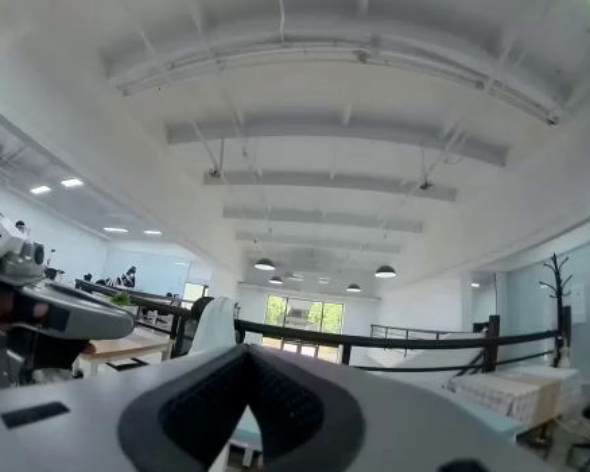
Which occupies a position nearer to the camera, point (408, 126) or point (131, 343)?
point (131, 343)

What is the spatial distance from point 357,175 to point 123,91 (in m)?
4.37

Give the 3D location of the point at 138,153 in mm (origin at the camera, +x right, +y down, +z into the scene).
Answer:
(-2580, -1470, 2708)

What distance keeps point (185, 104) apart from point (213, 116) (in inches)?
18.62

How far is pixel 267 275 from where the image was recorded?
742.8 centimetres

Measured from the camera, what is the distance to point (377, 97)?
2474 millimetres

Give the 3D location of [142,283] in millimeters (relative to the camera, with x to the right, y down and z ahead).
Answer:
(-4898, 1534, 5339)

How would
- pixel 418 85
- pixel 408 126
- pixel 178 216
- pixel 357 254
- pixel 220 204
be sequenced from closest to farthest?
pixel 418 85, pixel 408 126, pixel 178 216, pixel 220 204, pixel 357 254

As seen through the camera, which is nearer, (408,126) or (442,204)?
(408,126)

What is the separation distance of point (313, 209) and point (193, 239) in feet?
10.67

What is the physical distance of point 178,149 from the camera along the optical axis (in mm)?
3382

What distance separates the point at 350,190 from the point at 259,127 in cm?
253.9

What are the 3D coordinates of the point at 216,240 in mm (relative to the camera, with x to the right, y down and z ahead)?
(-2310, 127, 5700)

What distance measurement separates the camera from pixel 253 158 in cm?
389.5

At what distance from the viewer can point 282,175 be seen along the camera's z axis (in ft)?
14.34

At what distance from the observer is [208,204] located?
5045 mm

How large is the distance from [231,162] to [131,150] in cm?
194.2

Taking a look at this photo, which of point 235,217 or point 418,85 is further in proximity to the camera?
point 235,217

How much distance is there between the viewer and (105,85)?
1.73 meters

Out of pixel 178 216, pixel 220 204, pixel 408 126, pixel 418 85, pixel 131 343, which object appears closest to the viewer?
pixel 131 343

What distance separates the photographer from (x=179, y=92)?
7.501ft

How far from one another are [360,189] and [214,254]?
4282 millimetres

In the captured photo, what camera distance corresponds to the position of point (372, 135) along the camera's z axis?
2931 mm
